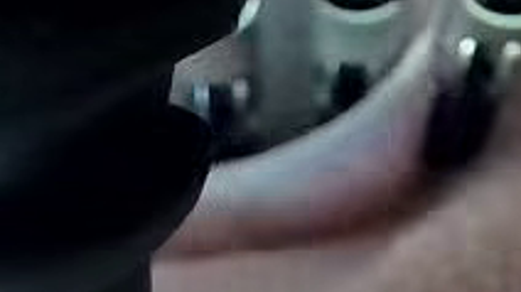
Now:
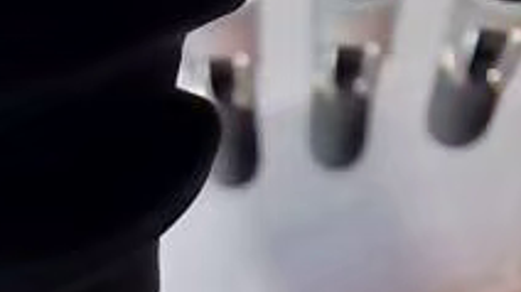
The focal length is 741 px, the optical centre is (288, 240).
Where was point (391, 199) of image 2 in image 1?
out of view
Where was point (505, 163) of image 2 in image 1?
out of view
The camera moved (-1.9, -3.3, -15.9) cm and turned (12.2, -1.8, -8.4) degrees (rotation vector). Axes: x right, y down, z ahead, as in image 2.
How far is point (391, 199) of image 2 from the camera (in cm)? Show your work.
Same point in image 1: out of view, so can't triangulate
Estimated depth ≈ 32.7 cm
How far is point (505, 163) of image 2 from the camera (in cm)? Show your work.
Same point in image 1: out of view, so can't triangulate
Estimated depth ≈ 32.7 cm
